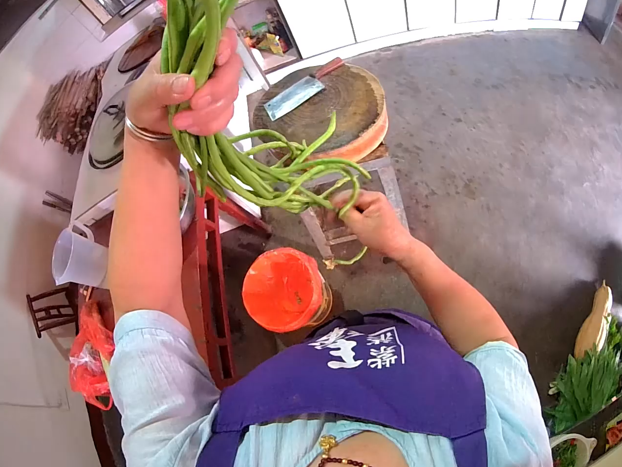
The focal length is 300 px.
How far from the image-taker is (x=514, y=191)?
4.238 feet

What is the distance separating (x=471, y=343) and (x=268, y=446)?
29.0 cm

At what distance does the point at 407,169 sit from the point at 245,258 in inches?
41.09

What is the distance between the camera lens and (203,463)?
6.76 inches

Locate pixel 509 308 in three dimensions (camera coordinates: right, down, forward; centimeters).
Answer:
(90.4, 33.6, 112.4)

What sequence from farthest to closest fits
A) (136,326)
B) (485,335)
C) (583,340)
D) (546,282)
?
(546,282), (583,340), (485,335), (136,326)

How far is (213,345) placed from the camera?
883mm

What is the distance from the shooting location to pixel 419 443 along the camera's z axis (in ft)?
0.58

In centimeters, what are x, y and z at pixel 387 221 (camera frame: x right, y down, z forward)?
(9.8, -1.5, 38.0)

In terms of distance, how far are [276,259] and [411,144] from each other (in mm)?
1002

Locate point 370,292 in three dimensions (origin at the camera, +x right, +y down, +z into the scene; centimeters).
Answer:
(28.2, 28.1, 139.2)

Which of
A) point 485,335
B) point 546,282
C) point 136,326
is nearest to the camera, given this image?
point 136,326

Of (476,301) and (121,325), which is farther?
(476,301)

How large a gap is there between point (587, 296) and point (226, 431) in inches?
65.71

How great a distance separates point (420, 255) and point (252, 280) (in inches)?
35.94

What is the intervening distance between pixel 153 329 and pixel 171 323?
2.3 centimetres

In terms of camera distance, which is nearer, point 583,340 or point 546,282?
point 583,340

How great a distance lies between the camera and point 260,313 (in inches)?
46.05

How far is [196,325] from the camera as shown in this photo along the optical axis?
2.658 ft

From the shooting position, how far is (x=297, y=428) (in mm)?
207

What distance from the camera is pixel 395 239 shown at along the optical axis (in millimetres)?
378

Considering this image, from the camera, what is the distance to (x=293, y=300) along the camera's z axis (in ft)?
4.29

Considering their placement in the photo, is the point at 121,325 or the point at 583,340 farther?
the point at 583,340
